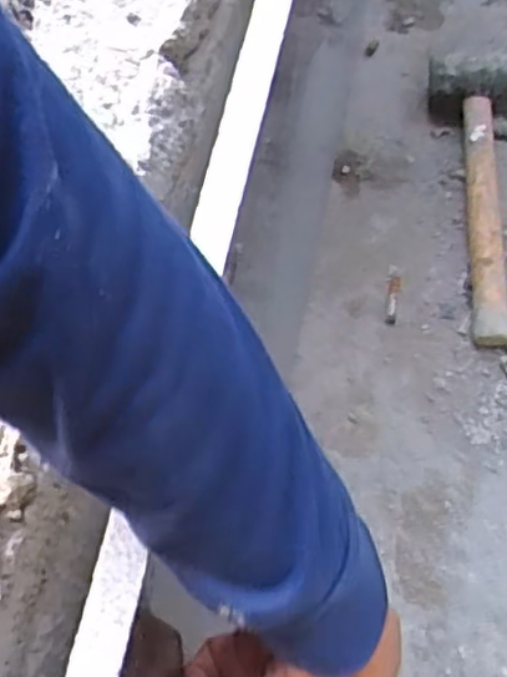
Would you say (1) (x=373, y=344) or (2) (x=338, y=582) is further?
(1) (x=373, y=344)

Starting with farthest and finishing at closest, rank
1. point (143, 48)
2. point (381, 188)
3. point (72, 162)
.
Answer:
point (381, 188) → point (143, 48) → point (72, 162)

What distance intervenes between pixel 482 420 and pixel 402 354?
0.094 metres

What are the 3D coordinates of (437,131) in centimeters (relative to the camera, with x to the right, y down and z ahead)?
(19.9, -22.3, 82.8)

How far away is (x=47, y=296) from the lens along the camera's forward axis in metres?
0.182

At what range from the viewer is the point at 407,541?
63.6 cm

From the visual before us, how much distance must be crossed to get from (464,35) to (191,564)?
821mm

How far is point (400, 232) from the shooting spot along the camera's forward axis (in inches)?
30.75

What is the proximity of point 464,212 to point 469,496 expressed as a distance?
293 mm

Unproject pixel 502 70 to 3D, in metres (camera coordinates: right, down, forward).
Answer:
(0.256, -0.275, 0.783)

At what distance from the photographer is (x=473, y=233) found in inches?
29.14

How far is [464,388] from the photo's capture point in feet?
2.284

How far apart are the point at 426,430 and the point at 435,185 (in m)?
0.277

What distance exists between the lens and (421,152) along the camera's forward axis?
0.825 metres

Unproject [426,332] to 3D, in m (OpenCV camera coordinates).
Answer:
(0.164, -0.006, 0.726)

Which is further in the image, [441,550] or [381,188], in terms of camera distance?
[381,188]

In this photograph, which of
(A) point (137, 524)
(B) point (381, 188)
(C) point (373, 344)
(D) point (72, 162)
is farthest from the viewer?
(B) point (381, 188)

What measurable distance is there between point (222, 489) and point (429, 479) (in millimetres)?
462

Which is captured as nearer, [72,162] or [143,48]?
[72,162]

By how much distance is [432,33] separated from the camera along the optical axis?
914mm

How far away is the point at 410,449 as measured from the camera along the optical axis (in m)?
0.671

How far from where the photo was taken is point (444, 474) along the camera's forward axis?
66.0 cm

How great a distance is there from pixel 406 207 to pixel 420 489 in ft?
0.985
